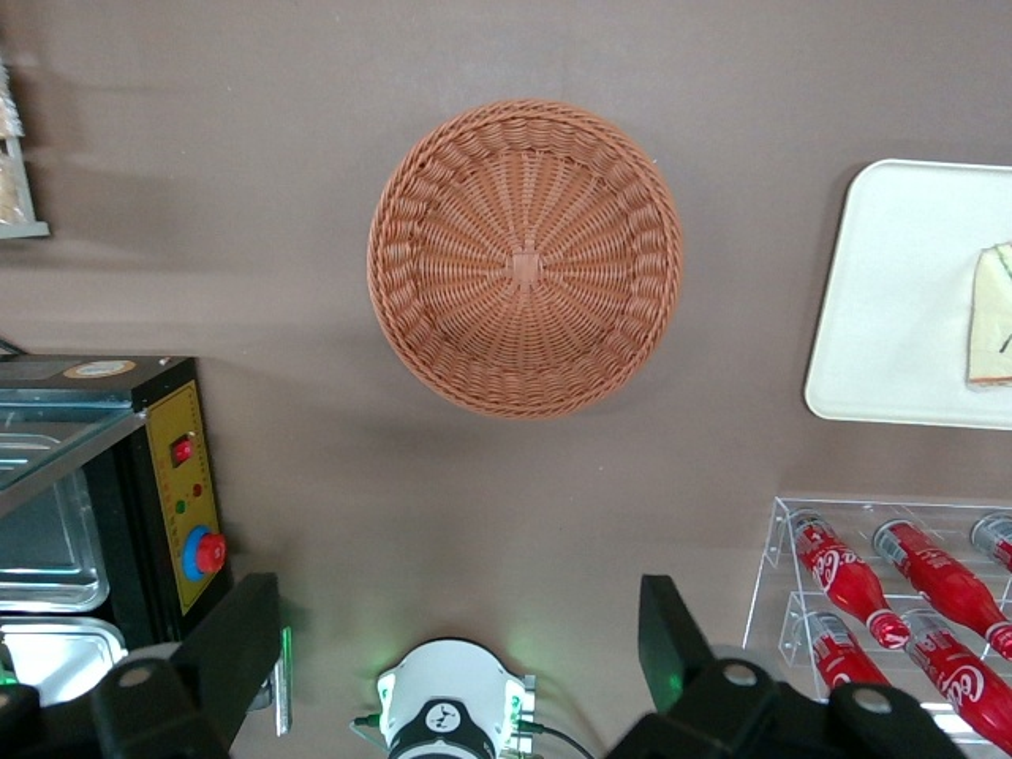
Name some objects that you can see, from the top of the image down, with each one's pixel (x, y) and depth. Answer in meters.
1. round wicker basket: [525, 255]; 0.608 m
2. white rectangular tray: [891, 345]; 0.643 m
3. black and yellow oven: [113, 543]; 0.587 m
4. red soda bottle: [837, 570]; 0.607 m
5. red soda bottle: [941, 579]; 0.619 m
6. clear acrylic bottle rack: [785, 592]; 0.741 m
7. red soda bottle: [838, 657]; 0.601 m
8. silver metal tray: [62, 658]; 0.646 m
9. red soda bottle: [973, 690]; 0.563 m

